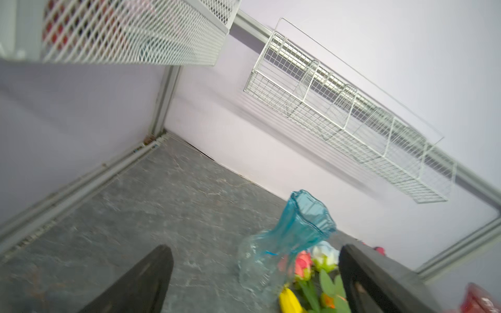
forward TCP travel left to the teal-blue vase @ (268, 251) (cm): 13.9
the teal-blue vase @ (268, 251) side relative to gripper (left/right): right
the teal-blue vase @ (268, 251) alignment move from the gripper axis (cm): right by 2.8, down by 19.1
